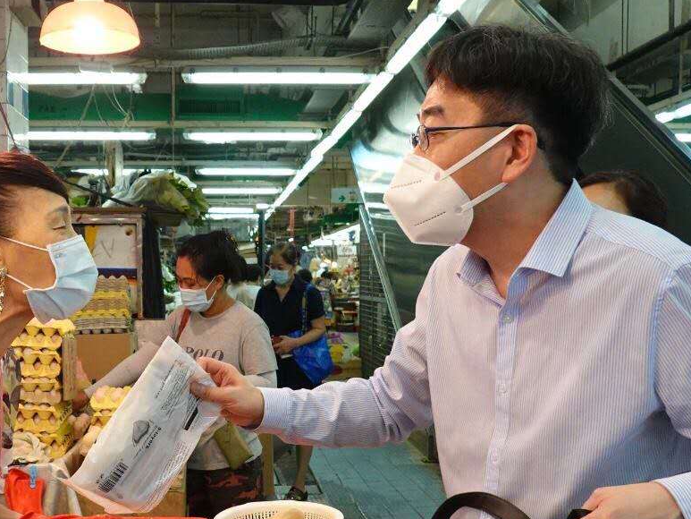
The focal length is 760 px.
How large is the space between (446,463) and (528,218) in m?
0.60

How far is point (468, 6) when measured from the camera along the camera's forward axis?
7.23 m

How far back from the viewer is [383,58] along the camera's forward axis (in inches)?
386

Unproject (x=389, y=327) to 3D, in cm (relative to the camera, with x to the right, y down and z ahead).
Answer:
(57, 93, 1071)

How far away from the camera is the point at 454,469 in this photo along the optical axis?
183 centimetres

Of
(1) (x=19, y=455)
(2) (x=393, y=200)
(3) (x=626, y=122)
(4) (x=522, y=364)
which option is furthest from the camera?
(3) (x=626, y=122)

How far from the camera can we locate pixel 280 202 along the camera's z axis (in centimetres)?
2347

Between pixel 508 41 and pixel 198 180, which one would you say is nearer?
pixel 508 41

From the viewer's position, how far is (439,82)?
1862mm

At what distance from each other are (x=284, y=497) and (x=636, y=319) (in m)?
5.86

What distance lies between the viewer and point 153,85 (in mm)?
14432

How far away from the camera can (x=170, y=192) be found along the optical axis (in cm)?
722

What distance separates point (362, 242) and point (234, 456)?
906 centimetres

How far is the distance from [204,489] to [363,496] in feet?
10.8

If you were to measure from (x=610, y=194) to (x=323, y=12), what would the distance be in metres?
8.96

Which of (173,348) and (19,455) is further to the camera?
(19,455)

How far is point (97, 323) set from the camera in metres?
5.41

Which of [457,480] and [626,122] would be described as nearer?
[457,480]

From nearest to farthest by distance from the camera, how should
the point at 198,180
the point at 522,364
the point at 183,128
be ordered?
the point at 522,364
the point at 183,128
the point at 198,180

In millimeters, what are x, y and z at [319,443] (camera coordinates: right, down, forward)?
(-78, 521, 2168)

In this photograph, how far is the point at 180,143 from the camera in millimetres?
16110

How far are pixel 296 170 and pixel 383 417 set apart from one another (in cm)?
1597

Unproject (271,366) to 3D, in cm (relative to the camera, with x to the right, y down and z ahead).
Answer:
(-43, 61, 429)
